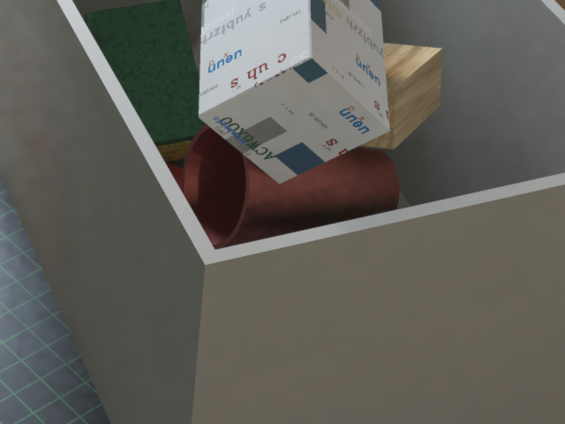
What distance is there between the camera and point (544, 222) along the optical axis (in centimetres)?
69.8

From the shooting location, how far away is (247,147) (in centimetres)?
74.6

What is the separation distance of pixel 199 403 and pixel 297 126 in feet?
0.488

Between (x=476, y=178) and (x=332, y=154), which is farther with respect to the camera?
(x=476, y=178)

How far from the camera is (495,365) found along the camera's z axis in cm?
75.8

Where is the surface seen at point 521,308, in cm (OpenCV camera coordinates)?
(11.9, 4.8, 73.5)

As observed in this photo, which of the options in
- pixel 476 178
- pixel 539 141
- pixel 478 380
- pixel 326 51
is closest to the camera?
pixel 326 51

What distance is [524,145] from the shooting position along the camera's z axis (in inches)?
33.53

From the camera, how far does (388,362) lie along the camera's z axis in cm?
71.9

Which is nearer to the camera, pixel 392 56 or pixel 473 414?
pixel 473 414

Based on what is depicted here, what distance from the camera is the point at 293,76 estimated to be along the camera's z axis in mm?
705

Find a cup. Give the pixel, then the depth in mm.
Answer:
(285,201), 774 mm

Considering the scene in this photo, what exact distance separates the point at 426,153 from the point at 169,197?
348 millimetres

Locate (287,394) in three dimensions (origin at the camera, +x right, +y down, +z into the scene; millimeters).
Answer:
(2, 87, 702)

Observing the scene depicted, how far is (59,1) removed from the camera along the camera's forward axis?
0.760 metres

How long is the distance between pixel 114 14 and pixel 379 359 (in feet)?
1.059

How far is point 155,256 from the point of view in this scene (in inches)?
27.02

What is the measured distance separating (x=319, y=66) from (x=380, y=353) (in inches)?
5.55
